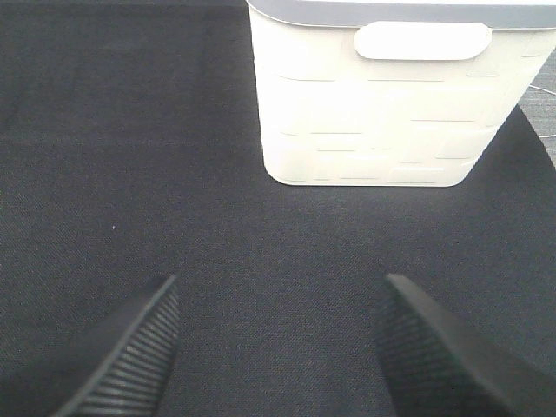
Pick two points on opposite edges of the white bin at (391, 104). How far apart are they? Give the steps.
Physical span ~ 21.3 cm
Edge pixels: (257, 93), (523, 93)
Span in pixels = 523 - 257 = 266 px
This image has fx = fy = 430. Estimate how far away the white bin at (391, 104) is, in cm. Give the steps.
Depth = focal length * physical span / span in pixels = 430 * 21.3 / 266 = 34.4 cm
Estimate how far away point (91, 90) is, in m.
0.535
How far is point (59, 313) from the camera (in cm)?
36.3
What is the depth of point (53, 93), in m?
0.532
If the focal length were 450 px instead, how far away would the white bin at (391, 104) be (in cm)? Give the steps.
Depth = focal length * physical span / span in pixels = 450 * 21.3 / 266 = 36.0 cm
